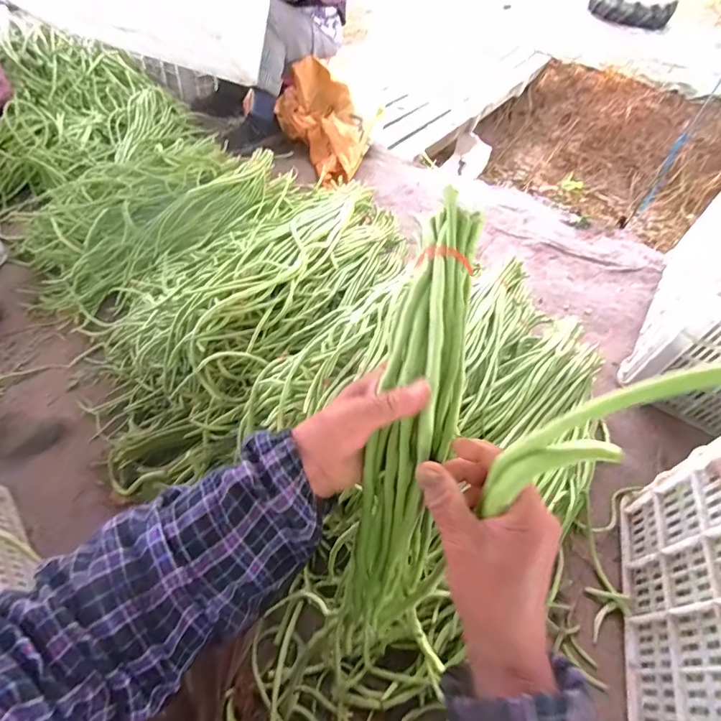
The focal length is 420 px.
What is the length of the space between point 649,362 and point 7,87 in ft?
5.83

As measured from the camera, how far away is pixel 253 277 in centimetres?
74.8

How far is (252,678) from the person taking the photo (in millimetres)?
602

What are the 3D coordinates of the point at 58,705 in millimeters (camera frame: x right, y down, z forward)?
(-158, 181, 219)

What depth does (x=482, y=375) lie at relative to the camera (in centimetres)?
72.6

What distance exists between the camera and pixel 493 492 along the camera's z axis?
10.05 inches

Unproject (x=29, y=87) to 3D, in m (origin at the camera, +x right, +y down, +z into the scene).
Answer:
(-0.952, -0.783, 1.200)

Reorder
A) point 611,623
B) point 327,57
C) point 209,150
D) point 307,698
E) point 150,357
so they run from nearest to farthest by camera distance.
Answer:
point 307,698, point 611,623, point 150,357, point 209,150, point 327,57

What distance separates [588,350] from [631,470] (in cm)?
24.8

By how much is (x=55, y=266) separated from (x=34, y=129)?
51.3cm

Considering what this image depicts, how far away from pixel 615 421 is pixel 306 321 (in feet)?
2.20

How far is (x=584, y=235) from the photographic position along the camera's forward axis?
129.6 cm

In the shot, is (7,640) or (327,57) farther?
(327,57)

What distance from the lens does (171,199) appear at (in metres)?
1.07

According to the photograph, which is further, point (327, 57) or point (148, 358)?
point (327, 57)

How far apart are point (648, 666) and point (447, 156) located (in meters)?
2.48

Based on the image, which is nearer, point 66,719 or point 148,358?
point 66,719

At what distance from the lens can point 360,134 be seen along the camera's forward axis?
1.34m

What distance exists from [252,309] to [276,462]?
1.595ft

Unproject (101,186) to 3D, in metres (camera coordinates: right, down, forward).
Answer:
(-0.630, -0.424, 1.016)

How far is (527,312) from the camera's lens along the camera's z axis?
86.3 cm

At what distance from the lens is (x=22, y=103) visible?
1191 millimetres

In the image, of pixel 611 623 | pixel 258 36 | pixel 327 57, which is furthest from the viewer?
pixel 327 57
